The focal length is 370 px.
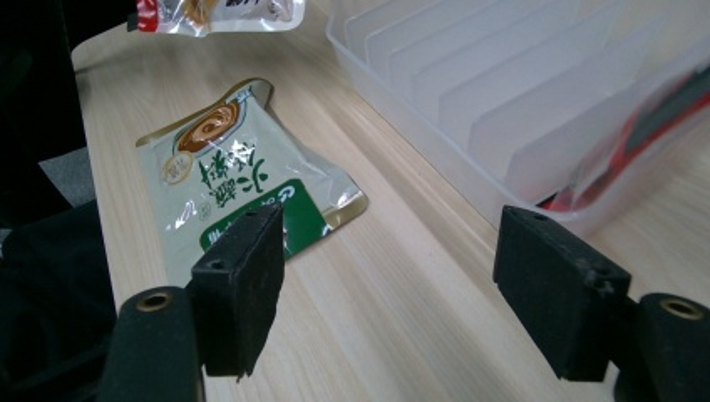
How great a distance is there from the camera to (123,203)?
274 mm

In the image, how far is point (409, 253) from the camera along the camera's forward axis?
0.206 meters

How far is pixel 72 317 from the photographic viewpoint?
0.267 meters

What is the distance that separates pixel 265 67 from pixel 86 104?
0.639ft

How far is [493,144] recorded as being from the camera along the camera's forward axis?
7.02 inches

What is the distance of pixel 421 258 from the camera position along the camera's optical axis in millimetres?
203

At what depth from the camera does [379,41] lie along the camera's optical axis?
0.755ft

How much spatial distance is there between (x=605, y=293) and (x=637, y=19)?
0.701 feet

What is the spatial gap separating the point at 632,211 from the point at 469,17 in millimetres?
144

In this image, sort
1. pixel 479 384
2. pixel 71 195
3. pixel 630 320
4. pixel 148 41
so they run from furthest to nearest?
1. pixel 71 195
2. pixel 148 41
3. pixel 479 384
4. pixel 630 320

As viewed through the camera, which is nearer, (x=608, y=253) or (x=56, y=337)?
(x=608, y=253)

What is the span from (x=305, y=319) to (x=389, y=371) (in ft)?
0.169

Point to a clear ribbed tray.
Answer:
(468, 76)

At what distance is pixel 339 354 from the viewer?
0.597 ft

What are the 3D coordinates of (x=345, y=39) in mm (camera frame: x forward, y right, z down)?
(252, -6, -112)

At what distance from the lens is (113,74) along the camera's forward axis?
400 mm

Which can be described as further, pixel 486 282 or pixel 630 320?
pixel 486 282

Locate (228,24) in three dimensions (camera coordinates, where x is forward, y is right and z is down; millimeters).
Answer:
(273, -95, -133)
